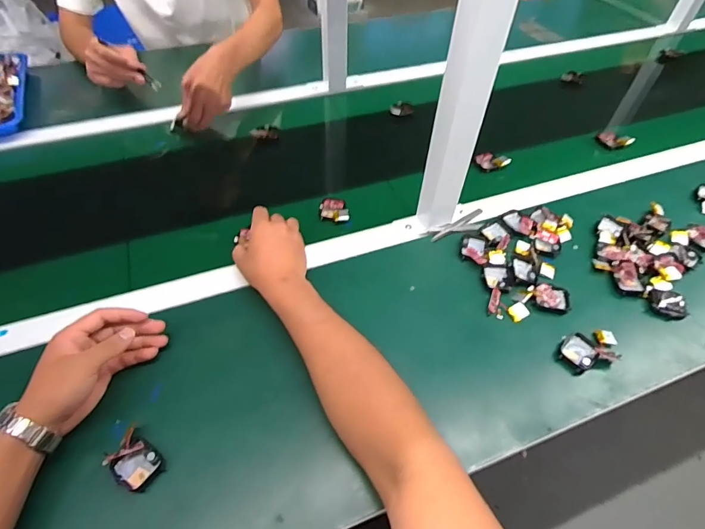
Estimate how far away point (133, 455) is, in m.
0.384
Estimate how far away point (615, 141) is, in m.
0.756
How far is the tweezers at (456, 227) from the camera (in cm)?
61.1
